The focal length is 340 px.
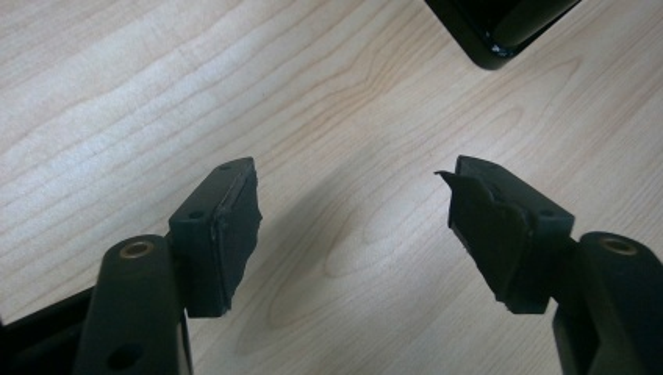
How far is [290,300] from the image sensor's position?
0.137 meters

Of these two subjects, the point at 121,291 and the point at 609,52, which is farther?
the point at 609,52

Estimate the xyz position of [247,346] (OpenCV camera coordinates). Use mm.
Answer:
(-33, 62, 132)

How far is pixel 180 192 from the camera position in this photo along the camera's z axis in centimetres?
13.4

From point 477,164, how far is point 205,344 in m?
0.116

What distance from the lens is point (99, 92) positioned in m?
0.132

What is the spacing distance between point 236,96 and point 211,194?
7.2cm

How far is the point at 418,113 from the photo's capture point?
15.7 centimetres

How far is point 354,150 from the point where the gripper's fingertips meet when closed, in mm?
44

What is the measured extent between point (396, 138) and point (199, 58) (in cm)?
9.1

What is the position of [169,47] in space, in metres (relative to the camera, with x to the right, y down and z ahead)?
(-0.067, -0.058, 0.139)

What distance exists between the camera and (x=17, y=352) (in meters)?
0.060

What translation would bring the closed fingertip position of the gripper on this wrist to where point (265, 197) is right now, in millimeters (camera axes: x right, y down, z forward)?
(-32, 9, 32)

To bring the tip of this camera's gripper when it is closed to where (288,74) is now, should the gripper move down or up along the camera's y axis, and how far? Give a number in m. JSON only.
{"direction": "up", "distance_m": 0.045}

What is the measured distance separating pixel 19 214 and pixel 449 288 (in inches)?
6.76

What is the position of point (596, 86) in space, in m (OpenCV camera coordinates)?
(0.141, -0.054, 0.180)

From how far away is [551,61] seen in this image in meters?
0.176

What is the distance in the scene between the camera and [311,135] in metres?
0.147

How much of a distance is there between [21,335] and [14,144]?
0.098 metres

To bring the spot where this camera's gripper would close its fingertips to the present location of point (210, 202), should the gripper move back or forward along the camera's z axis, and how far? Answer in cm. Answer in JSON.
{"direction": "back", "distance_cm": 2.8}

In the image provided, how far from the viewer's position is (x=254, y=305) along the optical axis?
134 millimetres

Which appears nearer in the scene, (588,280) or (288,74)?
(588,280)

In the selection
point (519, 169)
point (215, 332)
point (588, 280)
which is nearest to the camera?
point (588, 280)

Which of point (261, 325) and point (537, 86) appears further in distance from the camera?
point (537, 86)

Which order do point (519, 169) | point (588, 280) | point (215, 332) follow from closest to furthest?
point (588, 280) → point (215, 332) → point (519, 169)

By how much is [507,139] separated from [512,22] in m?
0.052

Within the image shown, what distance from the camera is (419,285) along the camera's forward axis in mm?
148
